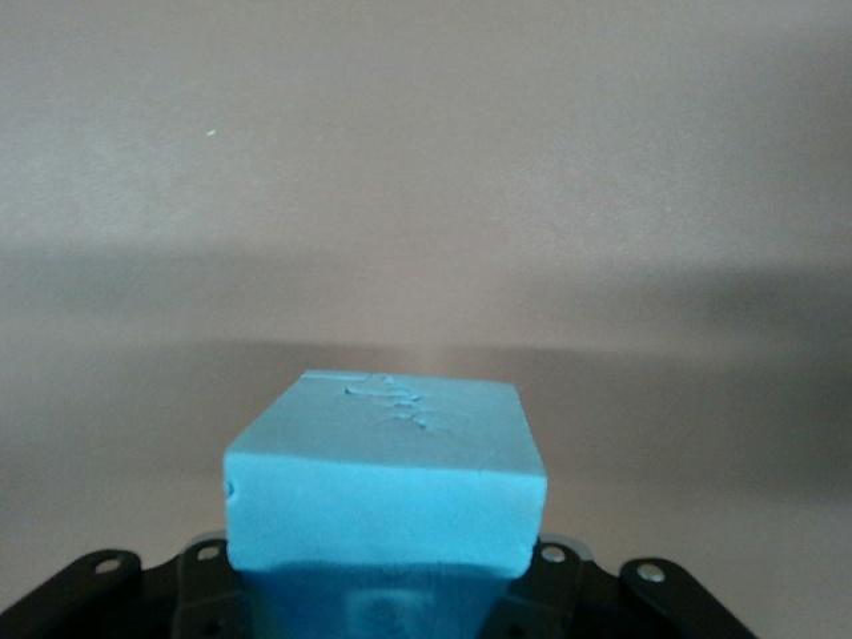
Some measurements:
(1) I'd like to know the width of the light blue block. Answer in centimeters. Round it. Tell me briefly.
Solution: Just about 6 cm.
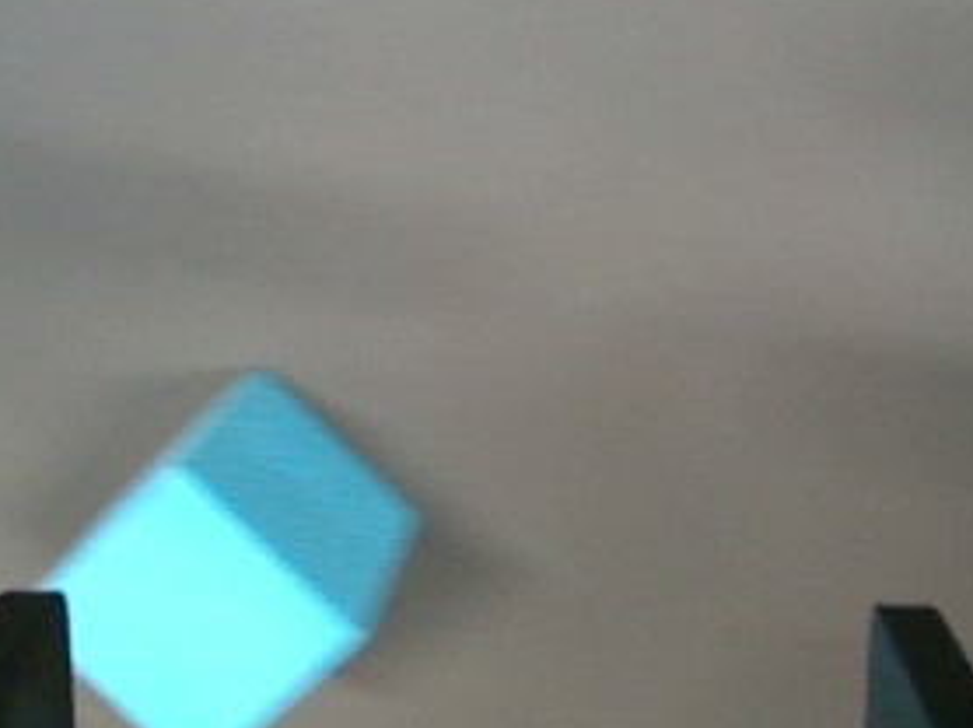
(2) I'd like to know the width of the light blue foam cube. Answer in centimeters. Round it. Tell me briefly.
Solution: Just about 8 cm.
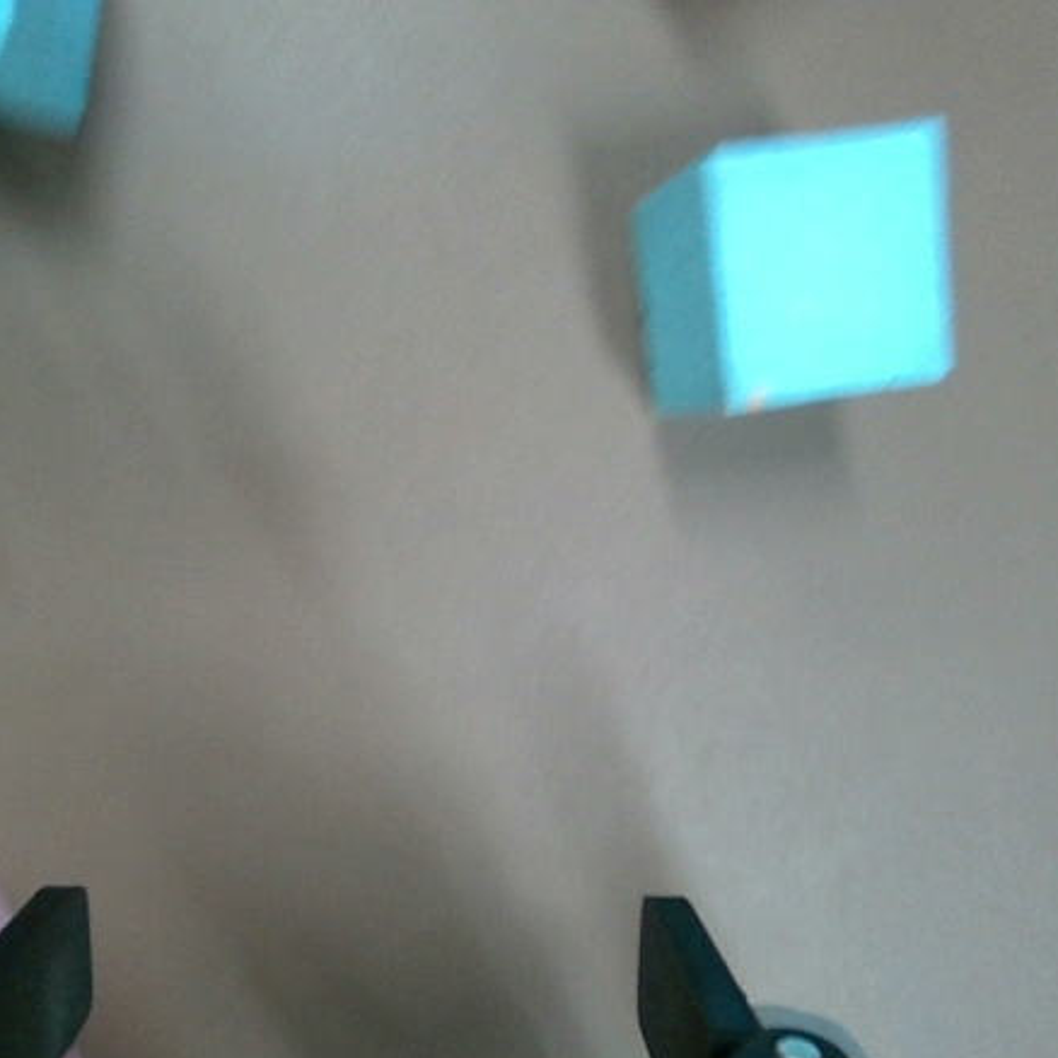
(3) I'd like to know the width of the light blue cube at pixel (x=795, y=288). Answer in centimeters. Round it. Tell me briefly.
Solution: Just about 8 cm.
